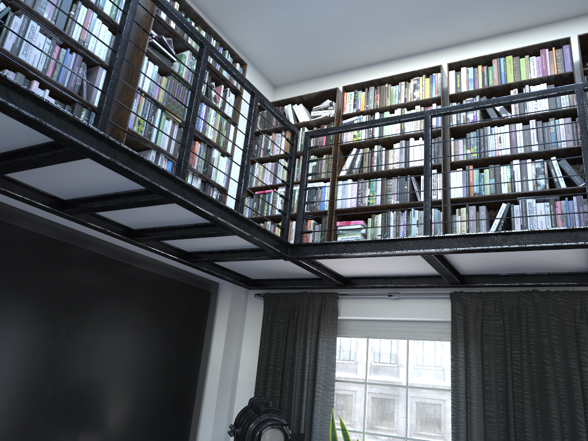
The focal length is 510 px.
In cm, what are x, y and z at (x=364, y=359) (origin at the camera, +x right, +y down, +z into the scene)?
(54, 123, 392)

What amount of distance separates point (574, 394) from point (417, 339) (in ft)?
3.55

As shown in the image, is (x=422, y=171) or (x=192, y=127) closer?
(x=192, y=127)

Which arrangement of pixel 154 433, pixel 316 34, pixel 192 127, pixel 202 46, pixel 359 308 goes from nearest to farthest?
pixel 192 127
pixel 202 46
pixel 154 433
pixel 359 308
pixel 316 34

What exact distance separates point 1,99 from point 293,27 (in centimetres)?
305

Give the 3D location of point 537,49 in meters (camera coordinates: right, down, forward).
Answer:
(1.79, -1.11, 3.74)

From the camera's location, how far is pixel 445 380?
3.59 metres

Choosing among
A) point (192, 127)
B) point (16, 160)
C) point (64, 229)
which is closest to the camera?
point (16, 160)

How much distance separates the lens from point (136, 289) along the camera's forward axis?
139 inches

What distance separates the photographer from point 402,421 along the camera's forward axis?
3.64 metres

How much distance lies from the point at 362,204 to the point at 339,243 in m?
0.87

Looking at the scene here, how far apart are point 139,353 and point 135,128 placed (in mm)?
1536

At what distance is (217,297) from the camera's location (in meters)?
4.32

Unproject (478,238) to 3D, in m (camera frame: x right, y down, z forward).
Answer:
(1.00, 0.21, 2.77)

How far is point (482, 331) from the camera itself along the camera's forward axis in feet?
11.0

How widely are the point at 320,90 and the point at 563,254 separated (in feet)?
9.02

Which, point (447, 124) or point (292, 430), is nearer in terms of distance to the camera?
point (292, 430)

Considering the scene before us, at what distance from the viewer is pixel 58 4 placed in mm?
2733

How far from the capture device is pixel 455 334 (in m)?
3.45

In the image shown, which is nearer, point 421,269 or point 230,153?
point 421,269

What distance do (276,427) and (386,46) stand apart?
3.20m

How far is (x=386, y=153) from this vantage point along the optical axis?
402 centimetres

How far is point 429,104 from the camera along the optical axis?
13.2 ft
